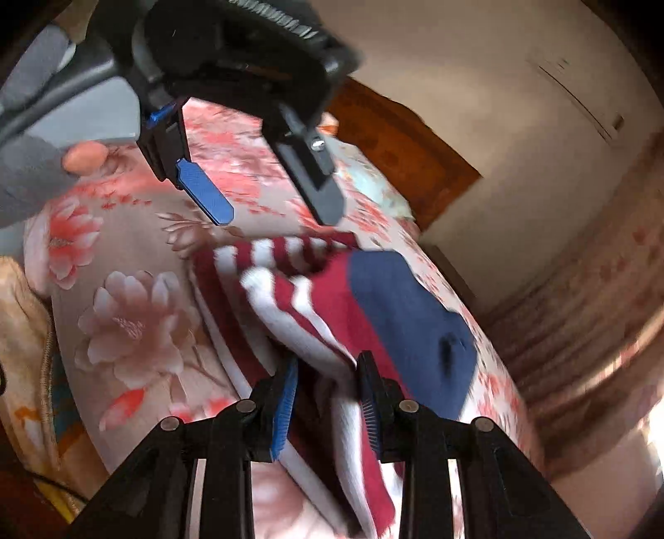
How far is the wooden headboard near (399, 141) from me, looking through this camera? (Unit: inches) ~62.9 inches.
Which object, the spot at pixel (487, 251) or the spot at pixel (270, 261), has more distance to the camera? The spot at pixel (487, 251).
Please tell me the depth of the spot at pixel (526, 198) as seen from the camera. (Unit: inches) ~50.3 inches.
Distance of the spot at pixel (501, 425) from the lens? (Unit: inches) ~12.1 inches.
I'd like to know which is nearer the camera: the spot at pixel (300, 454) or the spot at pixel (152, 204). The spot at pixel (300, 454).
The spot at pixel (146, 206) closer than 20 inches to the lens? Yep.
